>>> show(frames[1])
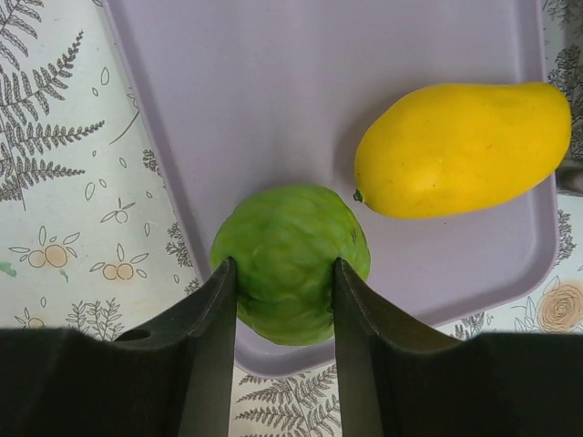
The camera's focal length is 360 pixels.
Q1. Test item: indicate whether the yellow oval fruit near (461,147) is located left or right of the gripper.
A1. right

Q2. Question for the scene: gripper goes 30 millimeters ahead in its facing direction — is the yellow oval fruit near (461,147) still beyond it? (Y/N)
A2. Y

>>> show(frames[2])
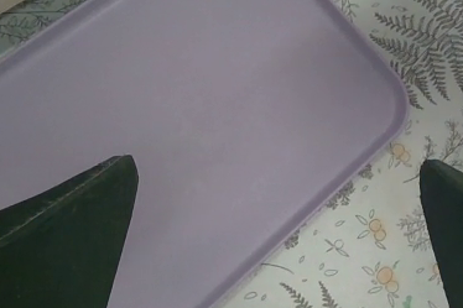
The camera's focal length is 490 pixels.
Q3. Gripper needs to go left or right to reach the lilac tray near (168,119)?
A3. left

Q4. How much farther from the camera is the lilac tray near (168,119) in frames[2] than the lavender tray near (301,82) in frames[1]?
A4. 157 millimeters

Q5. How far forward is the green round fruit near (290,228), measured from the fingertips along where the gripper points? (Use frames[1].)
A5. about 8 millimeters

